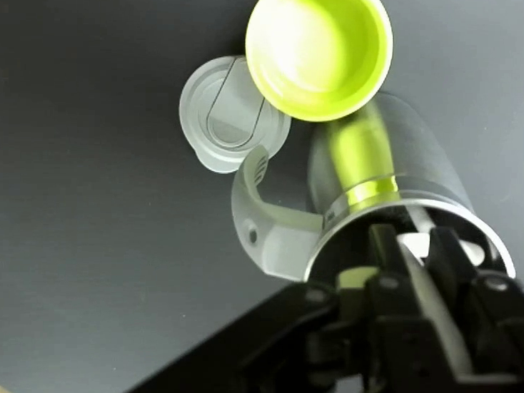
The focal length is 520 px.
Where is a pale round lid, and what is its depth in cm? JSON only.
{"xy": [233, 121], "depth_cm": 40.4}
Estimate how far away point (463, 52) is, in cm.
39.2
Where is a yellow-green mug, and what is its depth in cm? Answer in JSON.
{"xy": [318, 43], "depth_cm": 38.2}
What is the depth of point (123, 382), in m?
0.512
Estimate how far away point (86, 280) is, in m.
0.471
